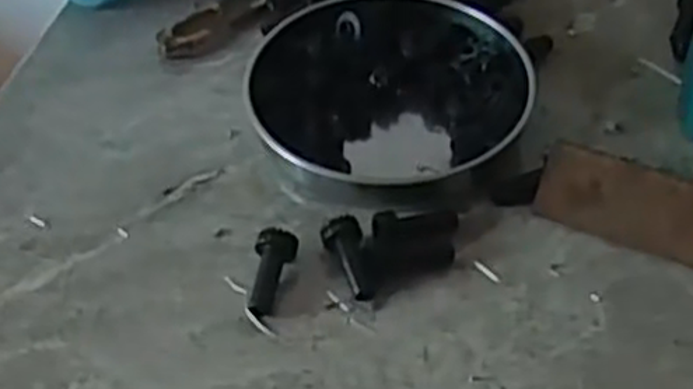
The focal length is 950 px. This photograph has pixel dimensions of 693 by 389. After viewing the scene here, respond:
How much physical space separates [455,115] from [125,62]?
0.189m

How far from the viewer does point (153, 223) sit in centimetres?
44.7

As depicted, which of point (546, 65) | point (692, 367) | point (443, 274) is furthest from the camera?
point (546, 65)

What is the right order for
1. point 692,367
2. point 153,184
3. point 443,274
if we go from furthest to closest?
point 153,184 > point 443,274 > point 692,367

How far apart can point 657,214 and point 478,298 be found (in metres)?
0.092

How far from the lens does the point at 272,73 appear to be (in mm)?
488

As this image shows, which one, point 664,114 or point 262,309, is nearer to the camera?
point 262,309

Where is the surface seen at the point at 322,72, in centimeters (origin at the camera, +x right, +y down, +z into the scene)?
(-1.2, -6.3, 49.3)

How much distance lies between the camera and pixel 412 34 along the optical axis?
0.503m

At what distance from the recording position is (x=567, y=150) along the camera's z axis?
43.7 centimetres

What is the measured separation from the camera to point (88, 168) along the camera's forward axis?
47.4 cm

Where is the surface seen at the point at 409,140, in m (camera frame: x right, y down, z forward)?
(0.033, -0.028, 0.497)

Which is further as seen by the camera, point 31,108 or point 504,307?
point 31,108

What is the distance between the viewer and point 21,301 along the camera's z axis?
0.413 meters

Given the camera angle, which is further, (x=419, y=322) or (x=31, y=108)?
(x=31, y=108)

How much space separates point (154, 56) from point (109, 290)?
0.171m

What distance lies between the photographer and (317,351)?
39.3 cm

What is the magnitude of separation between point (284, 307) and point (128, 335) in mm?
67

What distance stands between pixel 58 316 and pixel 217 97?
15.5 centimetres

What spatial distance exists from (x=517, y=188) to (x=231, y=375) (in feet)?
0.543

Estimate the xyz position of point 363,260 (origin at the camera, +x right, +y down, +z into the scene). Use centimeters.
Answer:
(0.7, 2.9, 42.0)

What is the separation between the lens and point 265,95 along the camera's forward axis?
0.476 meters

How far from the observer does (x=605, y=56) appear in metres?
0.534
